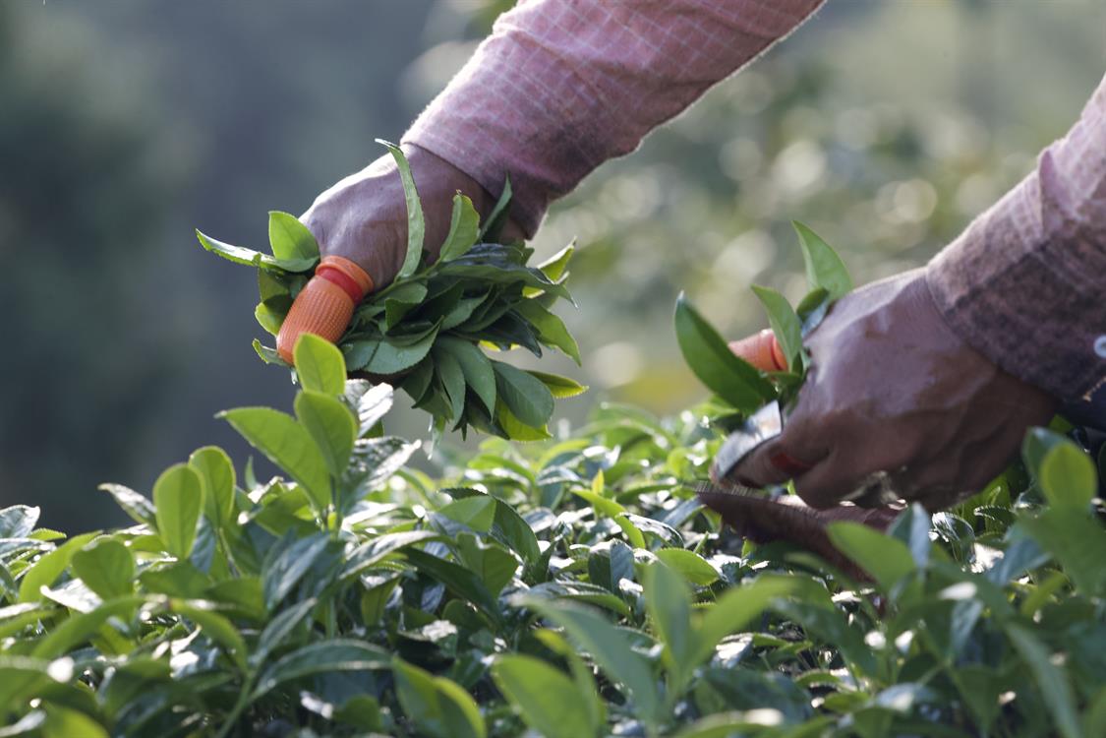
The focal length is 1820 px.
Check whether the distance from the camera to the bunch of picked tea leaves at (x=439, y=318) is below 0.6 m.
no
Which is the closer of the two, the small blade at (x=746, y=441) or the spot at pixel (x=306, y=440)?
spot at pixel (x=306, y=440)
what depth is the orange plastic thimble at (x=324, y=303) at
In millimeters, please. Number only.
836
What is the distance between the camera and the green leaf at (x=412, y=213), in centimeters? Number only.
84.3
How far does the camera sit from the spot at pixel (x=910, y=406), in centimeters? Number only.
76.2
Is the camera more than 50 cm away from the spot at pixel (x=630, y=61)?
yes
